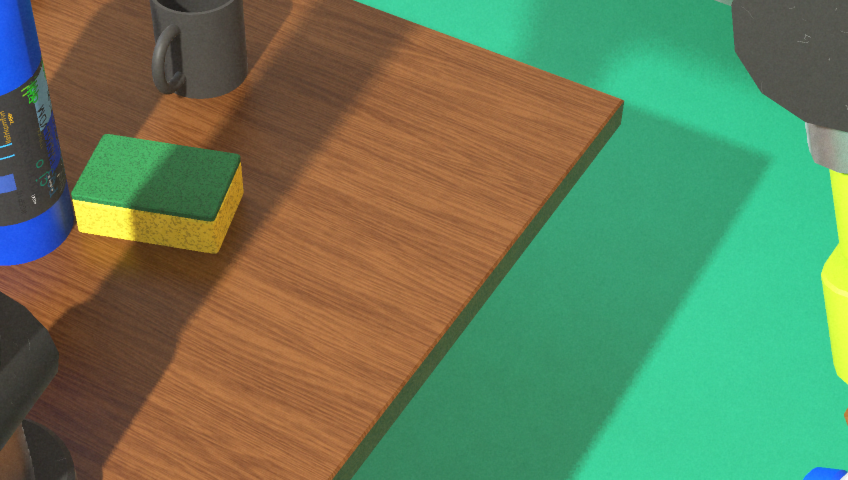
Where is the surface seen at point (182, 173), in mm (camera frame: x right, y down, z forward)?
(-180, -50, 1106)

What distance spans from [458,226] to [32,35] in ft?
1.125

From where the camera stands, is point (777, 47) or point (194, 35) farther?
point (194, 35)

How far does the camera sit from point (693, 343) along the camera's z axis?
186.2 centimetres

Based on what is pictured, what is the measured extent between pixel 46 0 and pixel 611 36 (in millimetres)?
1172

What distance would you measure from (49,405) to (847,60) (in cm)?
65.4

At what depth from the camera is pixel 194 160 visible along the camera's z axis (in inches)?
43.97

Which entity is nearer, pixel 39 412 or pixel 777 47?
pixel 777 47

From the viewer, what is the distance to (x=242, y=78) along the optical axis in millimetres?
1244

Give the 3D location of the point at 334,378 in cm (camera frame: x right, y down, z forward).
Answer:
(-6.2, 9.5, 102.2)

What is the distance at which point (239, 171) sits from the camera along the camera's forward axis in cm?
112.6

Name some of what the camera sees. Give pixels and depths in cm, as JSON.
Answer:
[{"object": "sponge", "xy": [158, 193], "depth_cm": 109.0}]

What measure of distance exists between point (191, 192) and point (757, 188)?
1.164 metres

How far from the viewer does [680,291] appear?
6.314ft

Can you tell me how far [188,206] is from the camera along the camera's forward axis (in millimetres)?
1081

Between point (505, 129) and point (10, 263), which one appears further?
point (505, 129)

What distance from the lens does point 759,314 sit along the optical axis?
1.899m

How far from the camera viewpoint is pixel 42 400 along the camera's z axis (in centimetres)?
100.3
